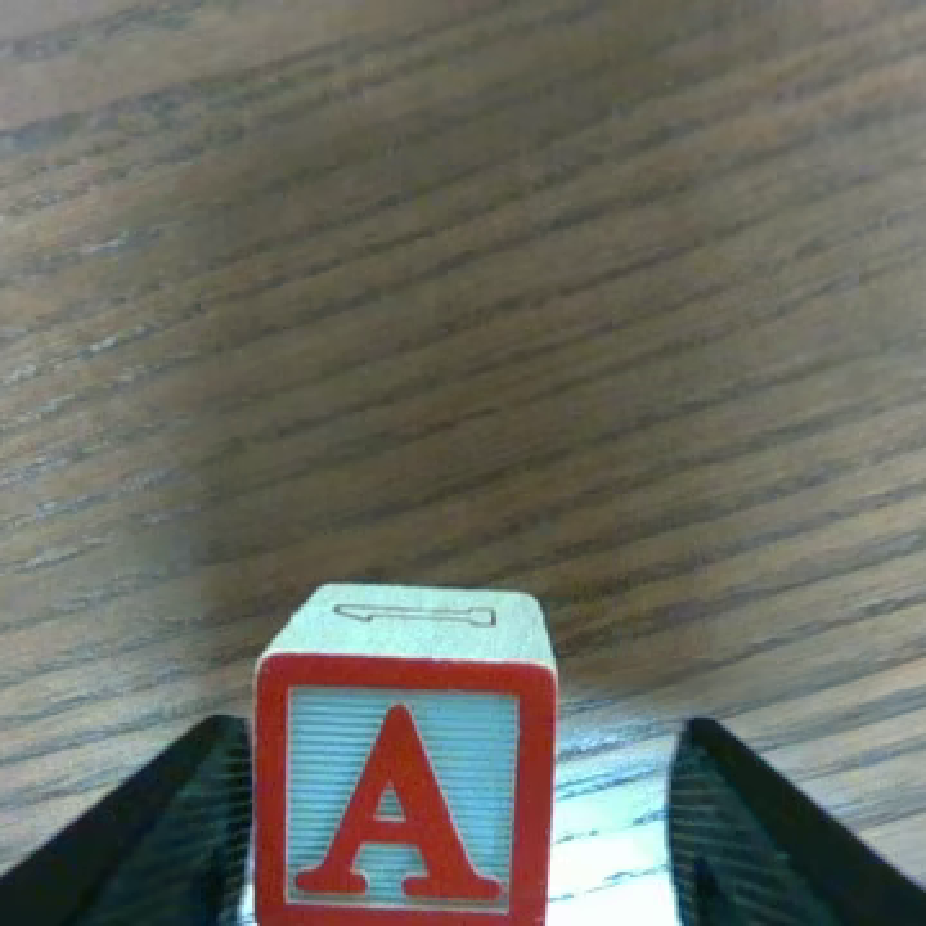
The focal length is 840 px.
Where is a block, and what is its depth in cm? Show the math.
Location: (405, 680)
Endpoints: (255, 754), (554, 754)
Span in the image = 554 - 255 = 299 px
Actual span ~ 3.1 cm
Distance = focal length * actual span / span in the image = 840 * 3.1 / 299 = 8.7 cm
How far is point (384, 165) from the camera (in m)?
0.11
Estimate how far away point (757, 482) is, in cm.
11.1
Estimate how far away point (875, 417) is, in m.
0.11
